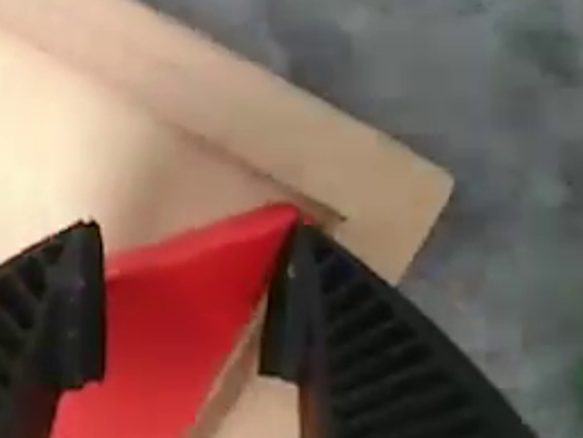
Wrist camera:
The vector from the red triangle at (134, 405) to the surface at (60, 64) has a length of five centimetres.
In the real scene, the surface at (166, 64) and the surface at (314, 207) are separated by three centimetres, point to point.
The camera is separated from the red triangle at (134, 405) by fourteen centimetres.
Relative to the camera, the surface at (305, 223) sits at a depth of thirteen centimetres.
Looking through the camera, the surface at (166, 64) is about thirteen centimetres away.
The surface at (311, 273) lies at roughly twelve centimetres from the camera.
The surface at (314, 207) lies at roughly fourteen centimetres from the camera.
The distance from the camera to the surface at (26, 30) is twelve centimetres.
